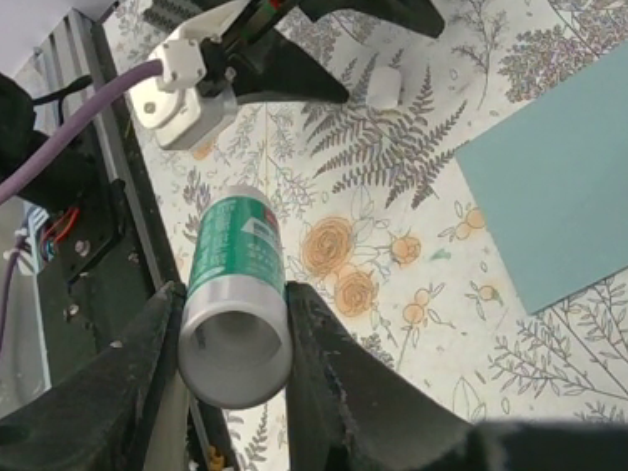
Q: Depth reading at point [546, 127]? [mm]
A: approximately 390 mm
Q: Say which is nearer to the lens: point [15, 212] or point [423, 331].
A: point [423, 331]
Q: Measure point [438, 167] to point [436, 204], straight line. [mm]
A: approximately 23 mm
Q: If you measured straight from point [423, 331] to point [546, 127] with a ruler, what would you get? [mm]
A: approximately 125 mm
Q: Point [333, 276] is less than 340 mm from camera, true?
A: no
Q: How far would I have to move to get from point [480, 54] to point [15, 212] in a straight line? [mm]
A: approximately 522 mm
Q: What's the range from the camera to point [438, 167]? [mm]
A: approximately 425 mm
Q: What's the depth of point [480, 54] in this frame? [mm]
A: approximately 437 mm
